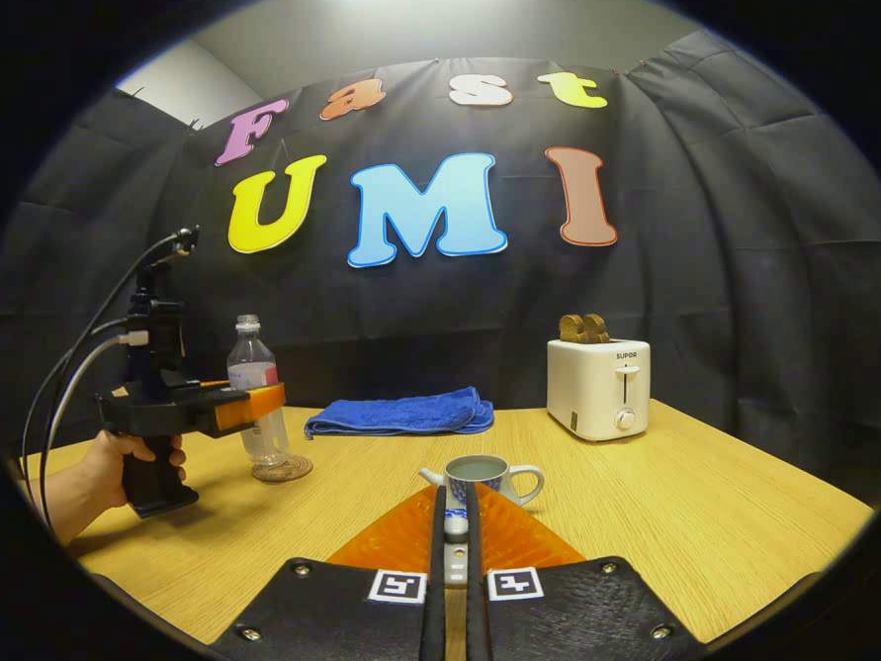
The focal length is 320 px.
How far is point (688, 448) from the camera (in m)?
0.344
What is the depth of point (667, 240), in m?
0.604
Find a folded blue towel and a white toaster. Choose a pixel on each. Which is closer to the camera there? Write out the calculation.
Folded blue towel: at (401, 415), depth ≈ 56.7 cm
White toaster: at (599, 387), depth ≈ 42.2 cm
Depths: 42.2 < 56.7
Closer: white toaster
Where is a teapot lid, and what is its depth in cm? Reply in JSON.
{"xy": [457, 525], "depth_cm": 10.1}
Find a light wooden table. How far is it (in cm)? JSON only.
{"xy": [688, 501], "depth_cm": 22.3}
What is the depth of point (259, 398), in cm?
26.9
